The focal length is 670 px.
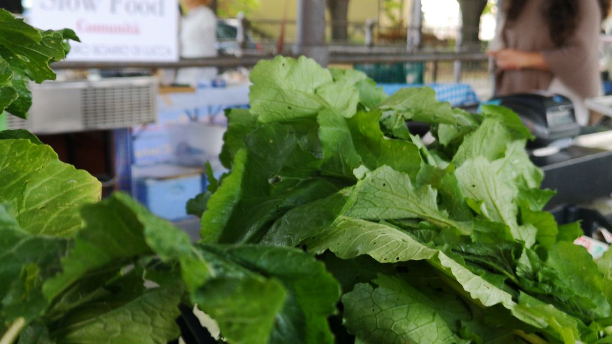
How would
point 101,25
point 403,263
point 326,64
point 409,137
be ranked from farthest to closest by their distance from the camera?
point 326,64 → point 101,25 → point 409,137 → point 403,263

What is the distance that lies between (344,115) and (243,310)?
0.71 meters

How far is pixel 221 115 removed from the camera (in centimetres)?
413

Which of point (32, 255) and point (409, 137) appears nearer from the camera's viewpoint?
point (32, 255)

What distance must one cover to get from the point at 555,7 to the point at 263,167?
2.83 meters

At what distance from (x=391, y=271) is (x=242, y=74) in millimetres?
6029

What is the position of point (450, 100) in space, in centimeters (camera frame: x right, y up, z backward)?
(122, 60, -558)

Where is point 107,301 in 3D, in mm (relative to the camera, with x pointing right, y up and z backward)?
(-173, -113, -598)

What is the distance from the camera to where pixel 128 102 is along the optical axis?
3.36 metres

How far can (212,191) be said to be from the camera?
49.9 inches

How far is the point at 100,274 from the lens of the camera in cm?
55

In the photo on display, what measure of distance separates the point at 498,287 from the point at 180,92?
3.06 m

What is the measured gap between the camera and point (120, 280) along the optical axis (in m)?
0.61

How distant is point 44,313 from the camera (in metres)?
0.58

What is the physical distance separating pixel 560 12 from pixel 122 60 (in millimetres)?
2126

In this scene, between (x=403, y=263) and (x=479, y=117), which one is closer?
(x=403, y=263)

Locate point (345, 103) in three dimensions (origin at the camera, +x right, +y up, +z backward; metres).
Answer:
(0.07, 0.12, -1.14)

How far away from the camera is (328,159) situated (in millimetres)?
1014

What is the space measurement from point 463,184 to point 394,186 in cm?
16

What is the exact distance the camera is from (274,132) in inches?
38.5

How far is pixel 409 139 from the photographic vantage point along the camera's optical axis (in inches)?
48.0

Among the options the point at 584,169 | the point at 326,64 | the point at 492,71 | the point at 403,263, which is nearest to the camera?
the point at 403,263

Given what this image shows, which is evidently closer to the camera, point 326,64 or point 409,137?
point 409,137
